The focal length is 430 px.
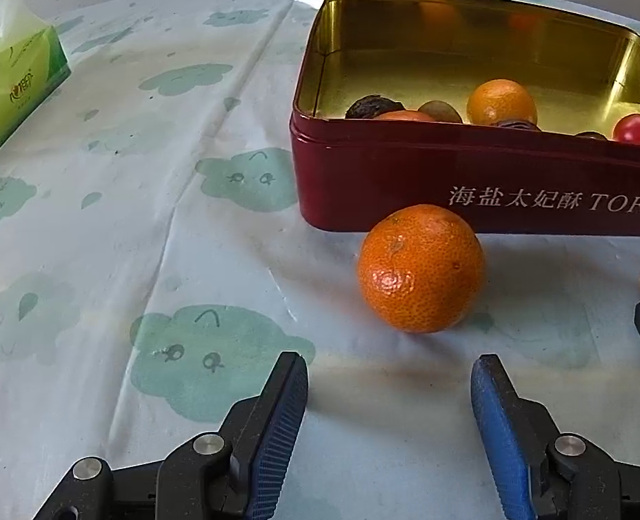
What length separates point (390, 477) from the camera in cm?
11.1

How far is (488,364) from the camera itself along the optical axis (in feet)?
0.351

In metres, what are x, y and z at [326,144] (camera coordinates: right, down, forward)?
(0.002, -0.039, 0.141)

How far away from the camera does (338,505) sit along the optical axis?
10.7 cm

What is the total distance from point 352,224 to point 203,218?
0.066 meters

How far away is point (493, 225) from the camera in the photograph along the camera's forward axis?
162 millimetres

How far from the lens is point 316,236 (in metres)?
0.171

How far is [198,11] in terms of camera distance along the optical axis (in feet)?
1.230

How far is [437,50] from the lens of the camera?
0.271 m

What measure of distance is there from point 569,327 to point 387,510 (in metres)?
0.092

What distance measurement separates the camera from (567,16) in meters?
0.230

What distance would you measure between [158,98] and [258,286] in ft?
0.583

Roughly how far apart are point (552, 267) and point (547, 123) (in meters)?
0.116

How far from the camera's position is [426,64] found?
26.3cm

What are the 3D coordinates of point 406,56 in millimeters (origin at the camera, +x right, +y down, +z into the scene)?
(57, -144, 271)

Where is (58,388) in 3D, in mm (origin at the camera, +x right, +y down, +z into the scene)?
(-101, 48, 133)

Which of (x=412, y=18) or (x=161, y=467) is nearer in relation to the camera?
(x=161, y=467)

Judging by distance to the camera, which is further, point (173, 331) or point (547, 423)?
point (173, 331)

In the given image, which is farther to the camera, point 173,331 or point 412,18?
point 412,18

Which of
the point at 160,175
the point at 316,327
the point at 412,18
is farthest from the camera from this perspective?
the point at 412,18

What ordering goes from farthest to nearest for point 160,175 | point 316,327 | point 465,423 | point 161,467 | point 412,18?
point 412,18 > point 160,175 > point 316,327 > point 465,423 > point 161,467

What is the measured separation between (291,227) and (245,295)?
3.7 cm

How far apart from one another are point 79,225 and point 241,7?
0.299 metres
